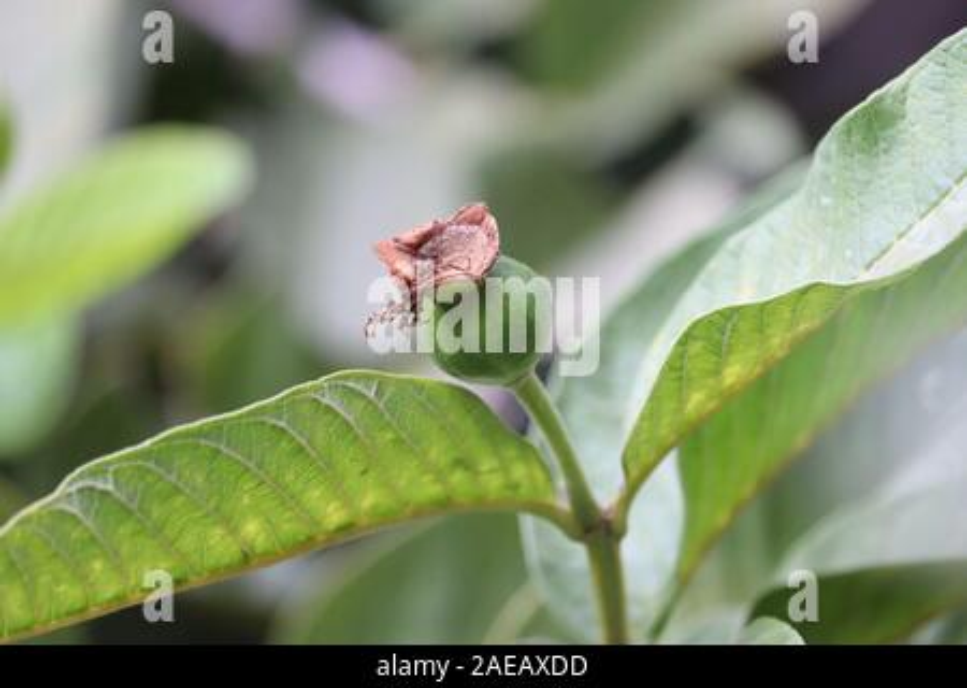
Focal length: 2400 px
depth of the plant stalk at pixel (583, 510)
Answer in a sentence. Measured from the camera, the plant stalk at pixel (583, 510) is 370 mm away.
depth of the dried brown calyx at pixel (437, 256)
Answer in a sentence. Measured from the camera, the dried brown calyx at pixel (437, 256) is 343 mm away.
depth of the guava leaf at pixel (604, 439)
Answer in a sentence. Measured from the camera, the guava leaf at pixel (604, 439) is 419 mm away.
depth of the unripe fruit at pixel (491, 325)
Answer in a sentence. Measured from the camera, the unripe fruit at pixel (491, 325) is 346 mm away.
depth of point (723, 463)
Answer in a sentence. Measured from the camera, point (723, 463) is 406 mm away.
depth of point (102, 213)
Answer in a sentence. Measured from the camera, point (102, 213) is 588 mm away.
